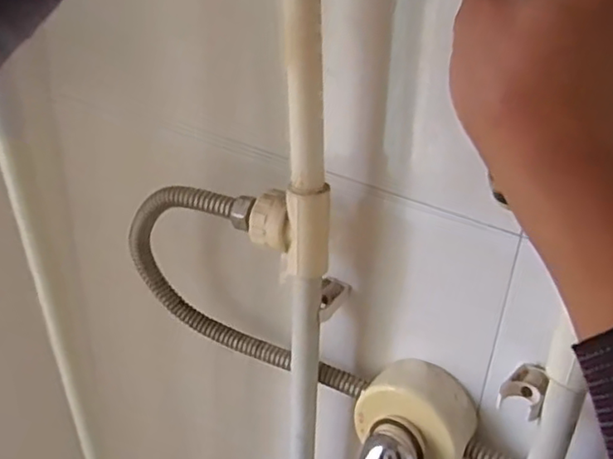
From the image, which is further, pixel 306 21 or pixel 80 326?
pixel 80 326

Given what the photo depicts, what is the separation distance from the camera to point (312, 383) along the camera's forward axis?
46.4 cm

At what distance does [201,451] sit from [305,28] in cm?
54.5

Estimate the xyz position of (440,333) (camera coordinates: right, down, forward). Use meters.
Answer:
(0.093, 0.072, 0.429)

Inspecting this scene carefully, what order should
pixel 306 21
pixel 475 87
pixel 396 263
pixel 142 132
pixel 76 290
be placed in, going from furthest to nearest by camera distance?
pixel 76 290
pixel 142 132
pixel 396 263
pixel 306 21
pixel 475 87

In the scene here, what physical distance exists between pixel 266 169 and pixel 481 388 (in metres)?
0.22

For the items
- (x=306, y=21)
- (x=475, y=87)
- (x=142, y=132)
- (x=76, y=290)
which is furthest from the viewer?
(x=76, y=290)

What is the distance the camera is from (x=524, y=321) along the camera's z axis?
381 millimetres

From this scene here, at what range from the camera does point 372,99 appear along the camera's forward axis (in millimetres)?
394

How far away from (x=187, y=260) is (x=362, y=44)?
0.26 m

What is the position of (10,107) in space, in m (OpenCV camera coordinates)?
(-0.177, -0.073, 0.381)

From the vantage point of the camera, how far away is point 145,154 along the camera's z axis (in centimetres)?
53.7

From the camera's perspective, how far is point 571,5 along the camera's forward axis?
23.0cm

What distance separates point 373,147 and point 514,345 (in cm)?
15.6

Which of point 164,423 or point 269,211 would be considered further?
point 164,423

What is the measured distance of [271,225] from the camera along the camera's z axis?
404mm

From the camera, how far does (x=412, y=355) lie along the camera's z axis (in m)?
0.45

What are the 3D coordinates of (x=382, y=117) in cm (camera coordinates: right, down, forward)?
(4.8, -7.1, 39.4)

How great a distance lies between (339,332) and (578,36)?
0.997 feet

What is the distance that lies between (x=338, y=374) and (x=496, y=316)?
0.457 feet

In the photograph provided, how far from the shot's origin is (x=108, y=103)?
0.51 metres

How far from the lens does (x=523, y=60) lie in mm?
239

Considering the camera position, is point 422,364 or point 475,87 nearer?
point 475,87
